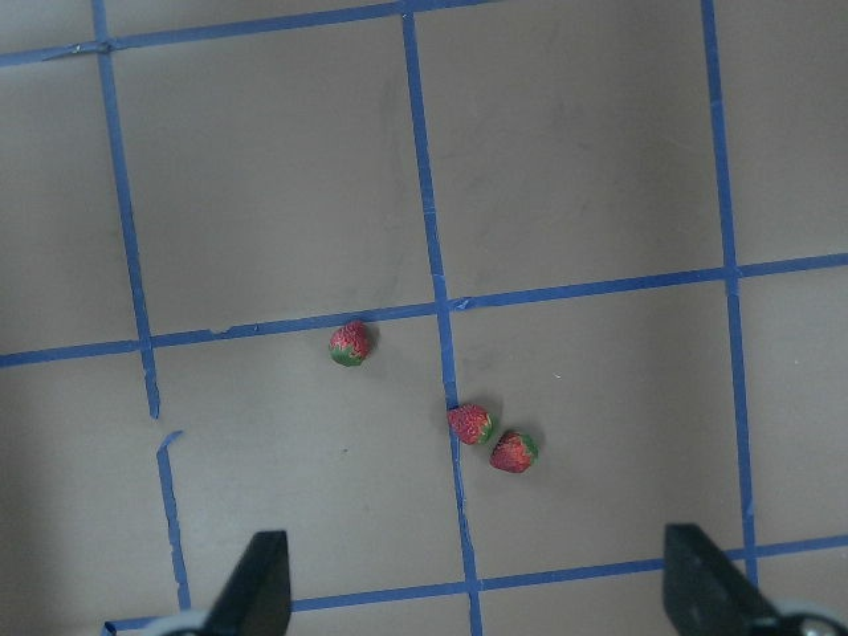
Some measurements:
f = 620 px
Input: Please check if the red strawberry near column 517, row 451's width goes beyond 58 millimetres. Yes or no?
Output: No
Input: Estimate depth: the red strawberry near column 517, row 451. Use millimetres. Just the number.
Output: 481
